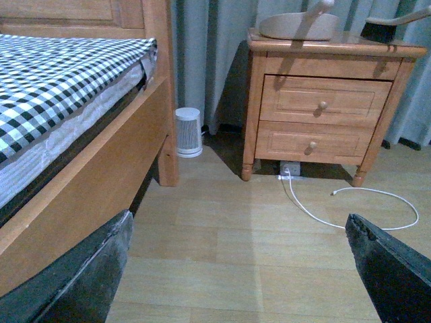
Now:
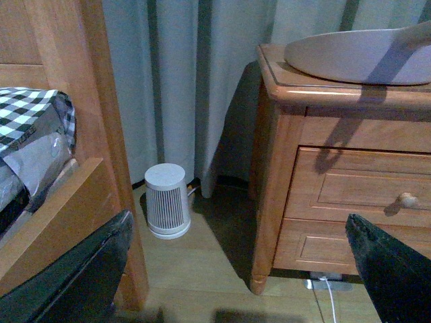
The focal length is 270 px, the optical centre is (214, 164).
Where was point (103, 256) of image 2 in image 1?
on the gripper
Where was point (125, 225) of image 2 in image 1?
on the gripper
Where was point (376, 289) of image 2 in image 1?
on the gripper
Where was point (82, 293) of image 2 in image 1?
on the gripper
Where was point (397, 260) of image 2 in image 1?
on the gripper
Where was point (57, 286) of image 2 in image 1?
on the gripper
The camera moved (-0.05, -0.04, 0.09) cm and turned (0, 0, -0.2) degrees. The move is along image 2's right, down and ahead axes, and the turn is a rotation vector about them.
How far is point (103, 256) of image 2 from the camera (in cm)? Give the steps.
Same point in image 1: it moves with the camera, so can't triangulate
Estimated depth ~ 8.0 cm
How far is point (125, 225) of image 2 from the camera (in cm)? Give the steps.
Same point in image 1: it moves with the camera, so can't triangulate
Estimated depth ~ 9.5 cm
